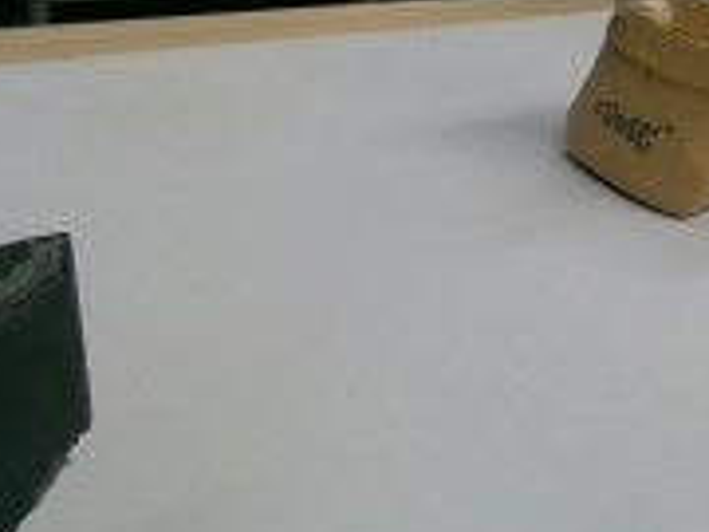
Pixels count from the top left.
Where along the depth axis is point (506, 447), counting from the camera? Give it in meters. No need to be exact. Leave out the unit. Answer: 0.23
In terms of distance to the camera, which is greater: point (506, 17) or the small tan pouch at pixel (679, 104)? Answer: point (506, 17)
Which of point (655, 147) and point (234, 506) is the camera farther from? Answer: point (655, 147)
